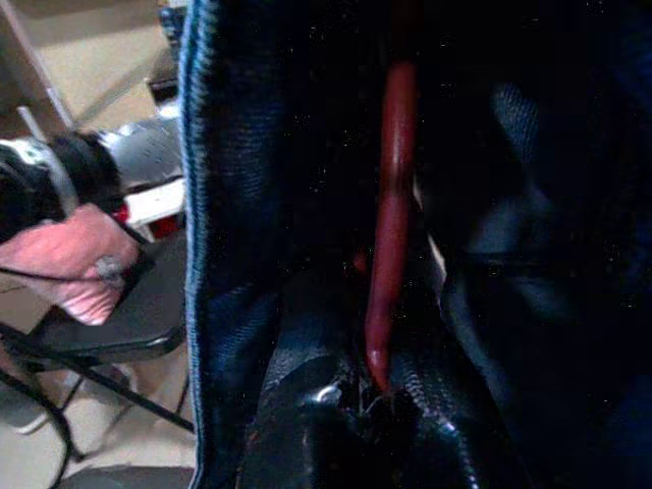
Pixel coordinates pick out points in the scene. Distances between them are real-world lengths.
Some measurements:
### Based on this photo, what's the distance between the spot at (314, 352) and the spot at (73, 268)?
37 in

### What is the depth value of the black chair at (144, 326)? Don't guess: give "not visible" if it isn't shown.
Roughly 33 in.

